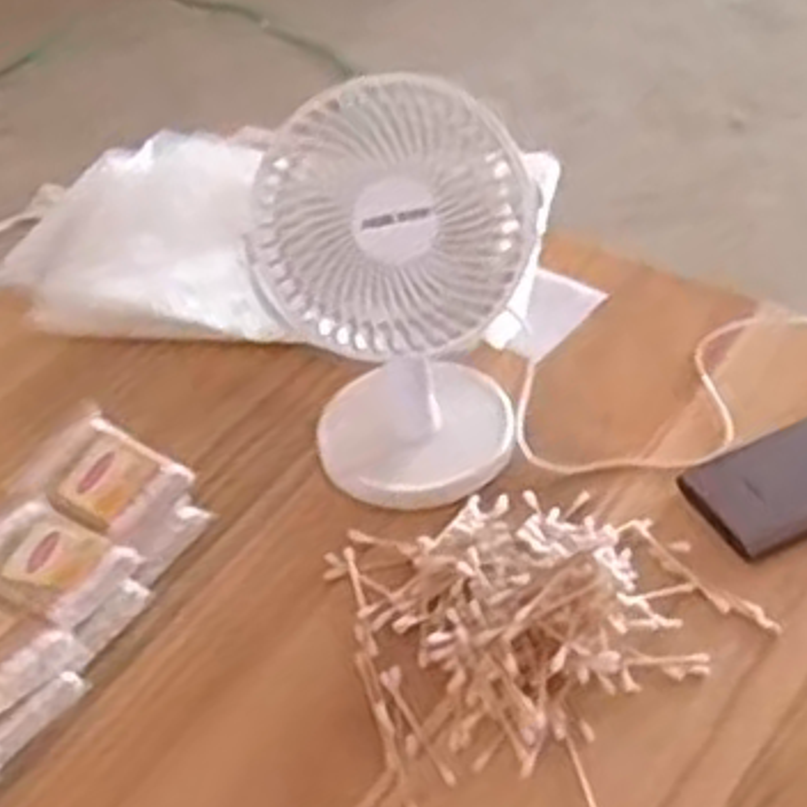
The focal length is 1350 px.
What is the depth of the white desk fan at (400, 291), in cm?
72.1
